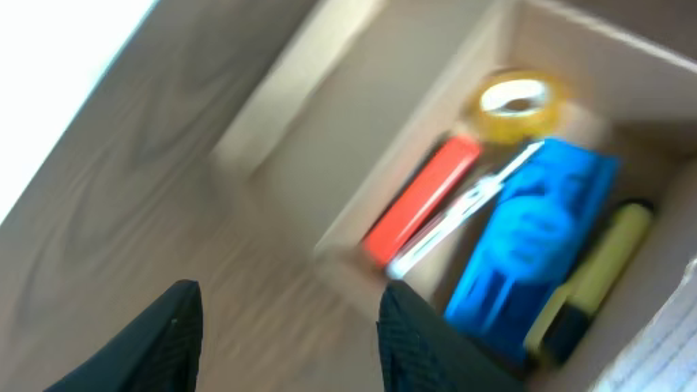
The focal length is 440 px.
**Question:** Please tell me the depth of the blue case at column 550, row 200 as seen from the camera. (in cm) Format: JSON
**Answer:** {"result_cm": 28.8}

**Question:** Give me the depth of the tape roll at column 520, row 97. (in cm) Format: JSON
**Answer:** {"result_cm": 30.1}

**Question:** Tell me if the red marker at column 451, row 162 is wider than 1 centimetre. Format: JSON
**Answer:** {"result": true}

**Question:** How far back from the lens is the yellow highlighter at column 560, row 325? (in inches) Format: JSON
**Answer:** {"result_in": 9.7}

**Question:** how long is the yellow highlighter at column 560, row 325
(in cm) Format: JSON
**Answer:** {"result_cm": 11.4}

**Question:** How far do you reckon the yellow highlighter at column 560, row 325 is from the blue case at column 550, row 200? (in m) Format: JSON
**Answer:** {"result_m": 0.080}

